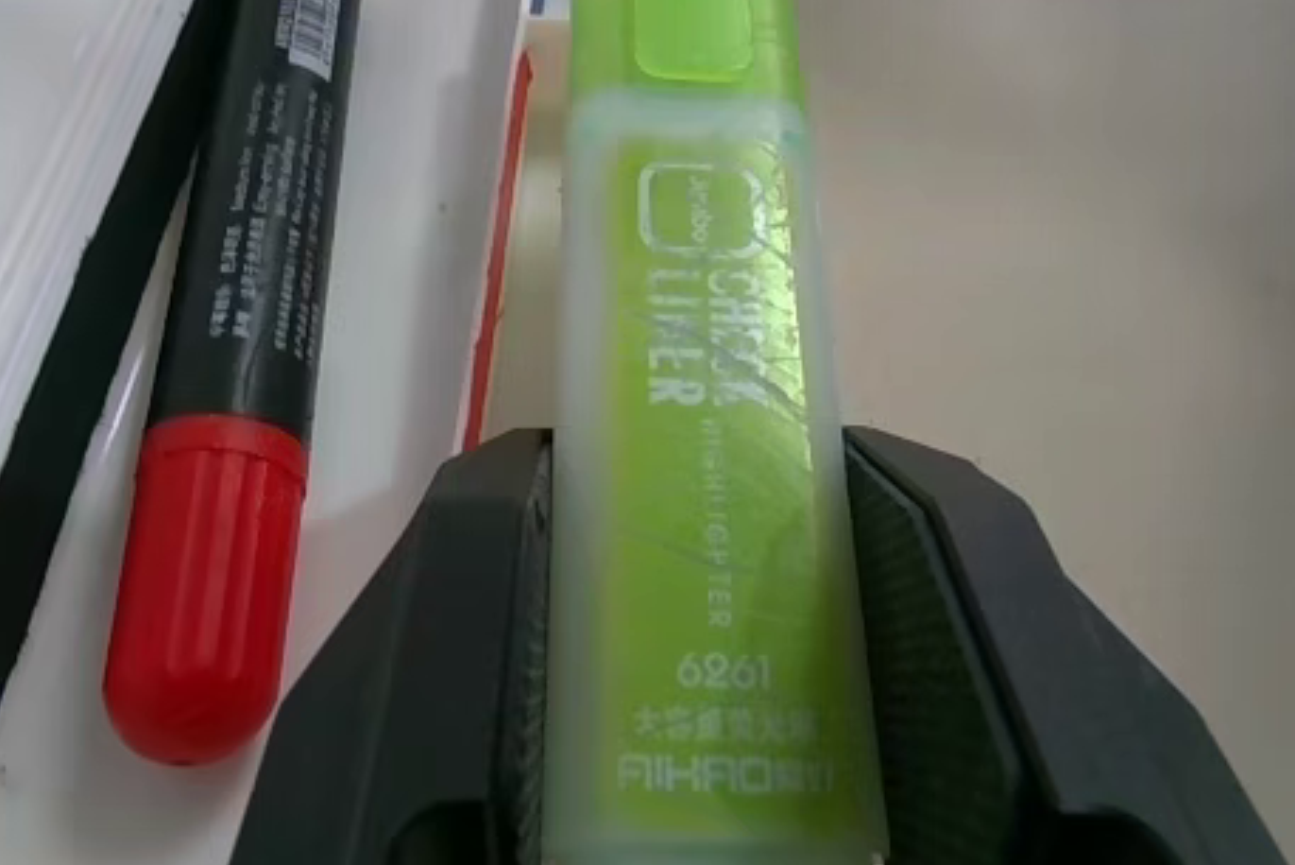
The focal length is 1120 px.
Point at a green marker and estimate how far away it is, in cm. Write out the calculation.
Position in the image: (709, 412)
Endpoints: (559, 418), (837, 418)
Span in pixels = 837 − 559 = 278 px
Actual span ≈ 2.3 cm
Distance from the camera = focal length × actual span / span in pixels = 1120 × 2.3 / 278 = 9.3 cm
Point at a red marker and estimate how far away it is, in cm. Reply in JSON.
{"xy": [236, 472], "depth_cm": 11.7}
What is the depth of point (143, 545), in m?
0.112
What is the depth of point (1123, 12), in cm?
19.1
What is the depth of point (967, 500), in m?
0.079
